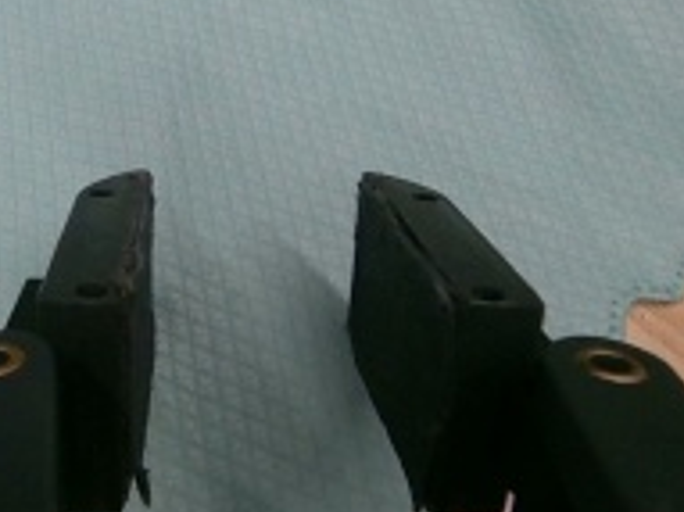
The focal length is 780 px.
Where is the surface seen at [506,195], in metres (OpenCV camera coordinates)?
(0.025, -0.010, 0.129)

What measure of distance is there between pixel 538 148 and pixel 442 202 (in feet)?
0.16

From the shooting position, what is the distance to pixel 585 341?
3.00 inches

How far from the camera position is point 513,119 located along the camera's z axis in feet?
0.45

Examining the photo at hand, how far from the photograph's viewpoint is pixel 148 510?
9.7 cm

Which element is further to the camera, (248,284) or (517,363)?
(248,284)

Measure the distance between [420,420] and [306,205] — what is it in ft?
0.17

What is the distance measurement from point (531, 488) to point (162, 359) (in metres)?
0.05

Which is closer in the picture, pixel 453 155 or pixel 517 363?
pixel 517 363

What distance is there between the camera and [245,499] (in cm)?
10.0

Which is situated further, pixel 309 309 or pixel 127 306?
pixel 309 309

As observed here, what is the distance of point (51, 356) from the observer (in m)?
0.07

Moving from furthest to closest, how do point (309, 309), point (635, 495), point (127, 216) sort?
point (309, 309) → point (127, 216) → point (635, 495)

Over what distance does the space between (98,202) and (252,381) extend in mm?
35

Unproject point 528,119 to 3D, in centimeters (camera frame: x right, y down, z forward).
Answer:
(3.0, -2.3, 13.7)

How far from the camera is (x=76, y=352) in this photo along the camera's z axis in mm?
68

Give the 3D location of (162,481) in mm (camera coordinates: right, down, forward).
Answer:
(-23, 29, 99)

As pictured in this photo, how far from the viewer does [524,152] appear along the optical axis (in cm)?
13.4

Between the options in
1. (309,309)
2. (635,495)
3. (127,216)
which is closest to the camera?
(635,495)

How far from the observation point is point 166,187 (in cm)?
11.9

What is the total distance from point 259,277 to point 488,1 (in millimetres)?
72

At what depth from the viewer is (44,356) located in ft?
0.21

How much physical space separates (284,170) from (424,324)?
0.174ft
